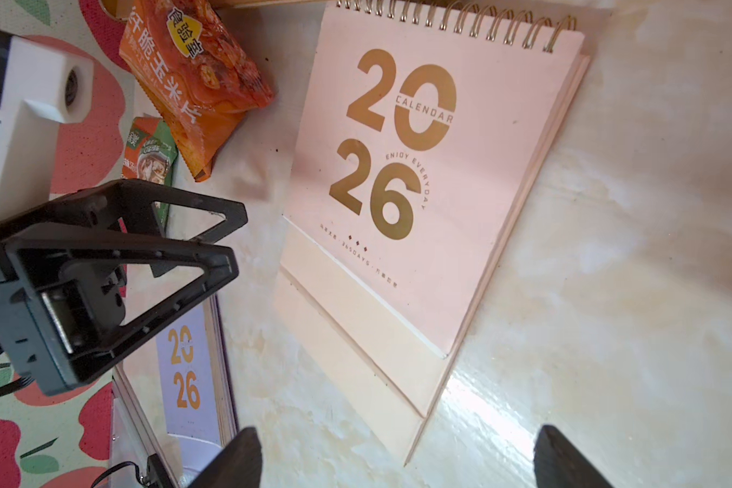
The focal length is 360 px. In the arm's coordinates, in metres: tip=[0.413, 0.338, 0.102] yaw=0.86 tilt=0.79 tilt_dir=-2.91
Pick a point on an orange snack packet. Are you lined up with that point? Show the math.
Orange snack packet: pixel (194, 71)
Going straight down, the gripper lands at: (520, 359)
Gap right in the image ~ -0.221 m
Gap up in the image ~ 0.158 m
Image right, in the arm's axes = (cos(yaw), sin(yaw)) = (cos(0.86), sin(0.86)) = (0.652, 0.758)
Image up, in the arm's axes = (-sin(yaw), cos(yaw)) = (-0.758, 0.652)
Move = gap right * image right + gap up * image up = -0.221 * (0.652, 0.758) + 0.158 * (-0.758, 0.652) = (-0.264, -0.065) m
Target = tip + move = (0.413, 0.338) + (-0.264, -0.065) = (0.149, 0.273) m
Distance to move = sqrt((-0.264)**2 + (-0.065)**2) = 0.272 m
Lined up (within 0.02 m)? 0.272 >= 0.02, so no
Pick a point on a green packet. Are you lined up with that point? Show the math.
Green packet: pixel (151, 150)
Going straight down, the gripper lands at: (520, 359)
Gap right in the image ~ -0.420 m
Gap up in the image ~ 0.136 m
Image right, in the arm's axes = (cos(yaw), sin(yaw)) = (cos(0.86), sin(0.86)) = (0.652, 0.758)
Image up, in the arm's axes = (-sin(yaw), cos(yaw)) = (-0.758, 0.652)
Move = gap right * image right + gap up * image up = -0.420 * (0.652, 0.758) + 0.136 * (-0.758, 0.652) = (-0.377, -0.230) m
Target = tip + move = (0.413, 0.338) + (-0.377, -0.230) = (0.036, 0.108) m
Distance to move = sqrt((-0.377)**2 + (-0.230)**2) = 0.442 m
Lined up (within 0.02 m)? 0.442 >= 0.02, so no
